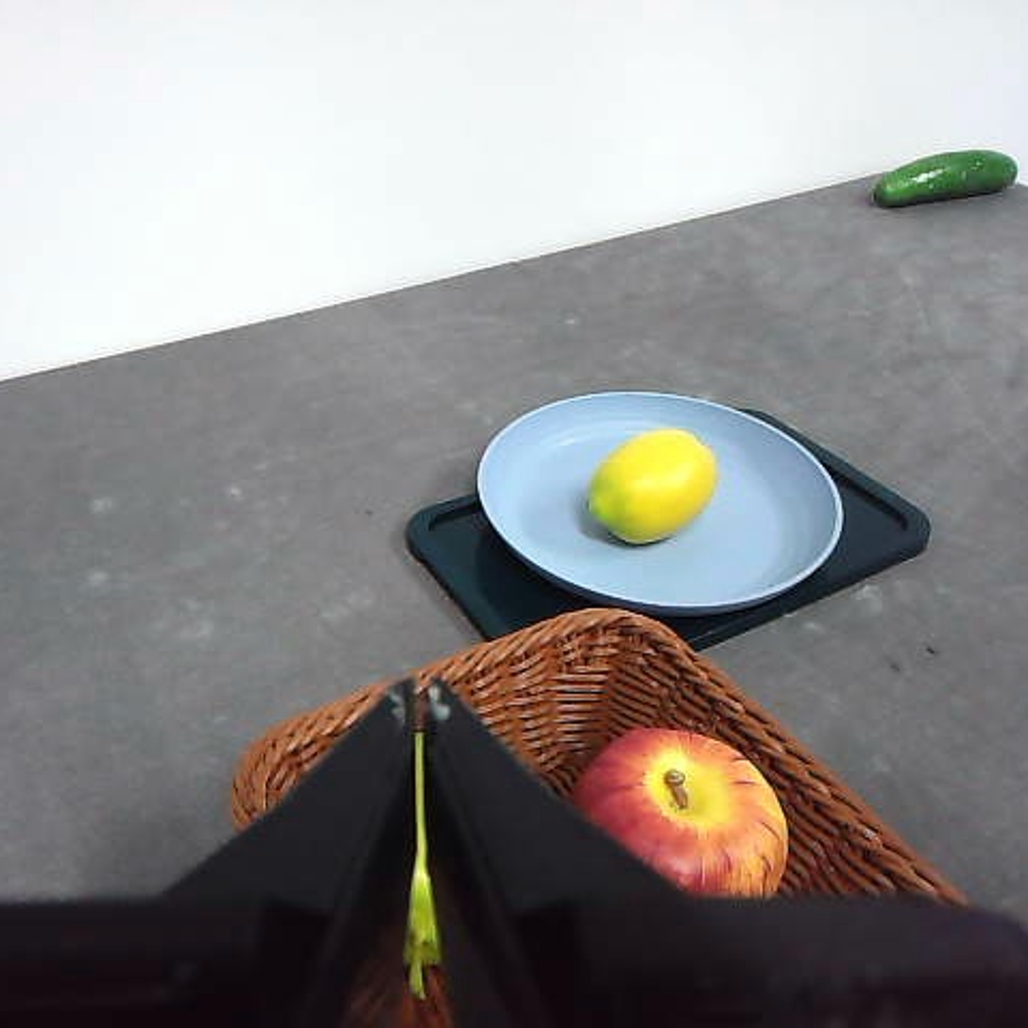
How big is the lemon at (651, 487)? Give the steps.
Physical size ~ 6.9 cm
Endpoints: (608, 531), (699, 440)
Size in pixels = sqrt((699 - 608)**2 + (531 - 440)**2) = 129 px
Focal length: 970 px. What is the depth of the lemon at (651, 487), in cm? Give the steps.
Depth = focal length * physical size / size in pixels = 970 * 6.9 / 129 = 51.9 cm
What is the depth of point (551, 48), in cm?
78.9
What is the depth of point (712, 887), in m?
0.310
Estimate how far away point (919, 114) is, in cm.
101.3
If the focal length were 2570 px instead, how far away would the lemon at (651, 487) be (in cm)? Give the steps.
Depth = focal length * physical size / size in pixels = 2570 * 6.9 / 129 = 137.5 cm
